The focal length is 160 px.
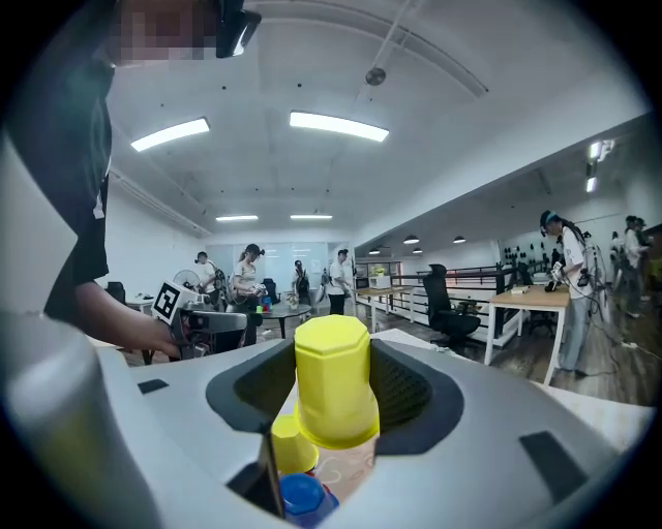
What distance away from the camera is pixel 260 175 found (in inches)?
136.94

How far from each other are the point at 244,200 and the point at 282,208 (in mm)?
1294

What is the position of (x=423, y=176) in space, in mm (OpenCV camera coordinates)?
(1746, -1684, 2505)

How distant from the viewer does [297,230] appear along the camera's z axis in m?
5.42

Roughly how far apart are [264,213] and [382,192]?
395.3 cm

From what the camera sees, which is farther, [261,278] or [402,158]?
[261,278]

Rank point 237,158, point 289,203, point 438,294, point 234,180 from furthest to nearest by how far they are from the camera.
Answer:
point 289,203 > point 234,180 > point 237,158 > point 438,294

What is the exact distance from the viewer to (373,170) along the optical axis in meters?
3.53

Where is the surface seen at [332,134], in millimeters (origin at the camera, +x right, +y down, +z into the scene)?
(13, -2438, 2450)

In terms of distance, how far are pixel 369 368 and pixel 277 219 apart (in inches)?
227.47

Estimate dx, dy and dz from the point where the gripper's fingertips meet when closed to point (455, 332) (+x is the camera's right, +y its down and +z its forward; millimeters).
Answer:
(1357, 689, 1263)

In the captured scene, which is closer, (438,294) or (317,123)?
(317,123)

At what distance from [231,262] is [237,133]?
12.950 feet

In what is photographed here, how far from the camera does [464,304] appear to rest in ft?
5.49

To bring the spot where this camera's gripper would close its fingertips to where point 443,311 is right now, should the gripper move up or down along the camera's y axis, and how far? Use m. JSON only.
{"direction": "down", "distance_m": 0.475}

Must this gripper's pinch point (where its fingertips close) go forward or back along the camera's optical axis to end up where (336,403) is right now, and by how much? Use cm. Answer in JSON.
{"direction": "back", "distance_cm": 2.9}

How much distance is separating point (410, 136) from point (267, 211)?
15.492ft

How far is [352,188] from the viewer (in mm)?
4387

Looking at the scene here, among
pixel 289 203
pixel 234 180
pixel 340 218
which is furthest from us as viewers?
pixel 340 218

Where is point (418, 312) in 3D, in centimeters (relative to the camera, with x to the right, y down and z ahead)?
(185.7, 103.7, 303.9)

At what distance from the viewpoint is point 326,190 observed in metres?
4.49

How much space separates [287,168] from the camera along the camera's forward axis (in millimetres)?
3379

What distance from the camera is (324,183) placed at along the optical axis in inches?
161.55

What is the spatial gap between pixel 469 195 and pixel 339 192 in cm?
358.8

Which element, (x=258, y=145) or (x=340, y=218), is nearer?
(x=258, y=145)

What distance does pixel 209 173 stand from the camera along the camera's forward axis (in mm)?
2998

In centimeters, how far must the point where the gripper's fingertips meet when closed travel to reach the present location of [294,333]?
330.3
